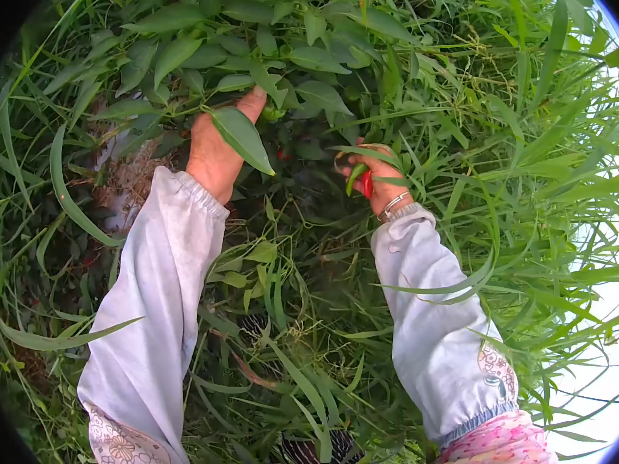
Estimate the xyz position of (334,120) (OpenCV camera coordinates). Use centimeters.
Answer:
(3.2, -14.9, 29.1)

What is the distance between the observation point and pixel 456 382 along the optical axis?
5.80 inches

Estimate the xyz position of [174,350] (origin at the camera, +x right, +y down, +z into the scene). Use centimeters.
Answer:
(-10.3, 8.8, 14.1)

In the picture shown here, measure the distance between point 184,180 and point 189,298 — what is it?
94 millimetres

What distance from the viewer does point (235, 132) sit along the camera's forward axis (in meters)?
0.157

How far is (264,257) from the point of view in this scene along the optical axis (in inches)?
13.68

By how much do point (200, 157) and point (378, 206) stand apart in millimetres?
249

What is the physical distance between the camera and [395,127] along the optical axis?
38.6 cm

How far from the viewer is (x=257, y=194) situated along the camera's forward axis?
468 millimetres

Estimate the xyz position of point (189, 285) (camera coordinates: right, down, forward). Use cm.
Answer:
(-9.2, 4.1, 16.2)

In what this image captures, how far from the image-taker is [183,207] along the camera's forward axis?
15.9 cm

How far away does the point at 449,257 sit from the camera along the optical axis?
253 mm

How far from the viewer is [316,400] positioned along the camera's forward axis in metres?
0.183

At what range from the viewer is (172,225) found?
0.151 metres
